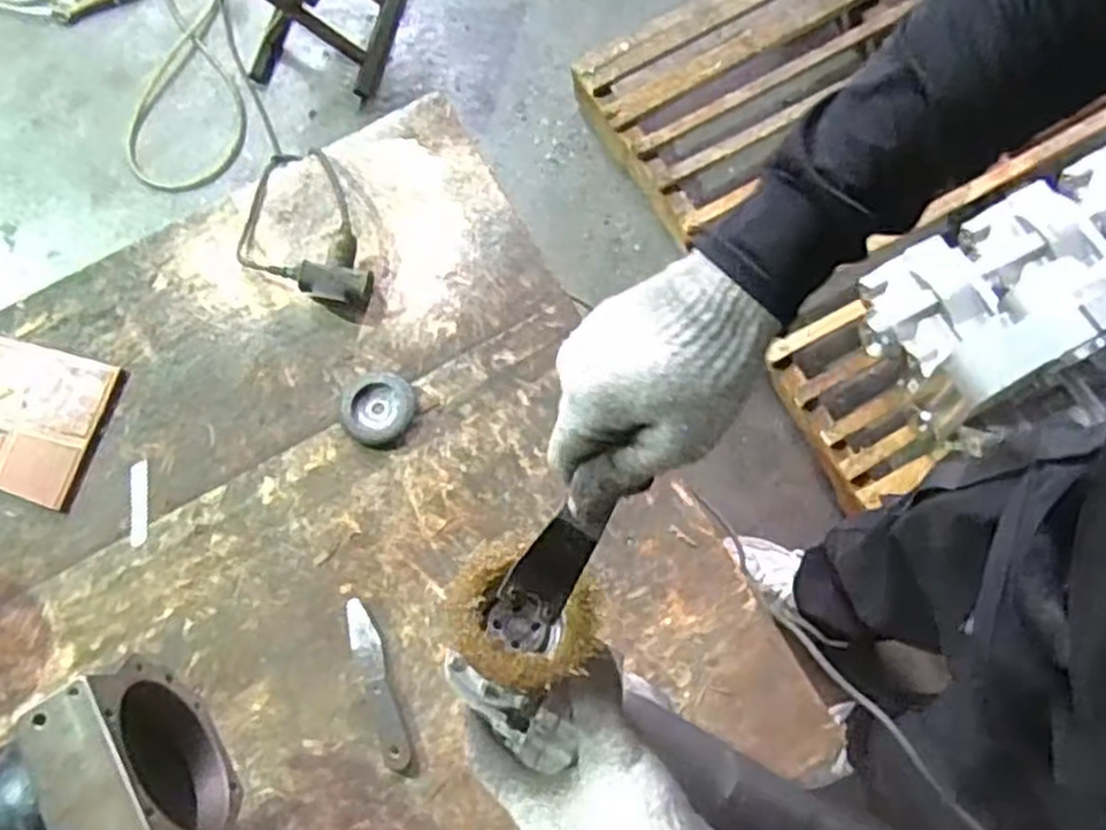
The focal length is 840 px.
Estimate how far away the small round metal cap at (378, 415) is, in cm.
98.2
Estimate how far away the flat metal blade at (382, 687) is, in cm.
88.4
